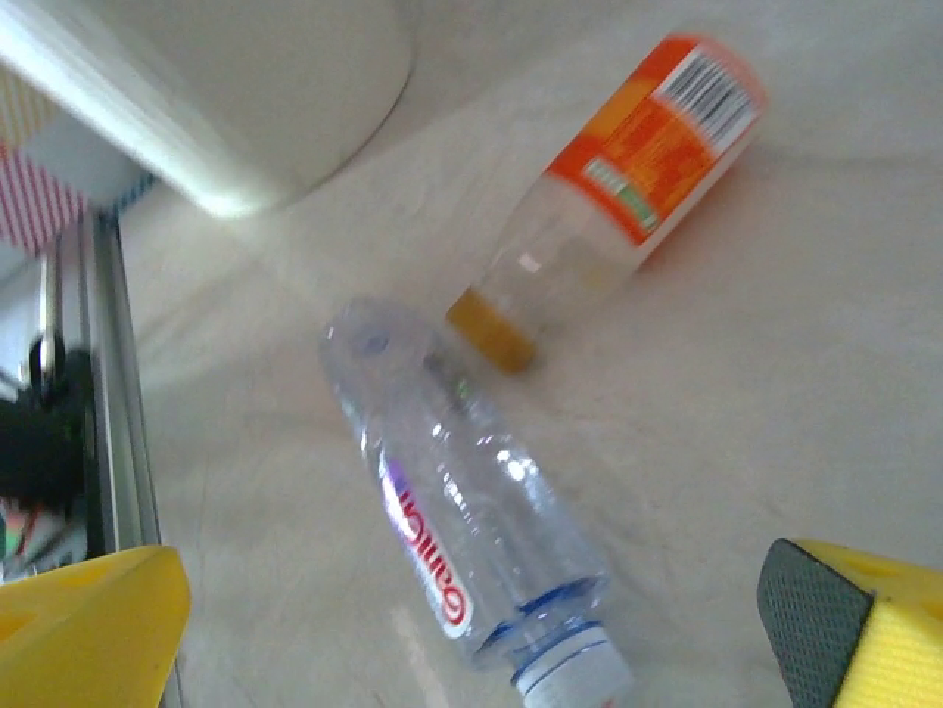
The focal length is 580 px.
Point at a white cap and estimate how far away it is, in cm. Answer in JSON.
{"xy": [575, 673], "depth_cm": 16.4}
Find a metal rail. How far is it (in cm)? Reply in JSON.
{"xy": [111, 369], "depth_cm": 42.9}
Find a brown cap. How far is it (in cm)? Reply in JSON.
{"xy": [492, 331], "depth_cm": 23.4}
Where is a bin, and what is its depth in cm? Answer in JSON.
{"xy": [265, 89], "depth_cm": 35.3}
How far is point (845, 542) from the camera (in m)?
0.182
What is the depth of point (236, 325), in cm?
37.8
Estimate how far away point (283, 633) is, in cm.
25.5
